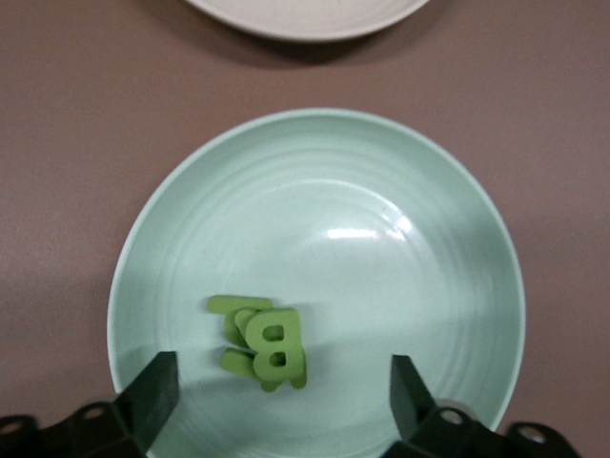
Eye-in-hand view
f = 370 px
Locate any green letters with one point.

(262, 343)

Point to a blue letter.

no blue letter in view

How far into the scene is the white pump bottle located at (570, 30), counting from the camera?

can't see any white pump bottle

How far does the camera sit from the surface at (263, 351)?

approximately 16.3 cm

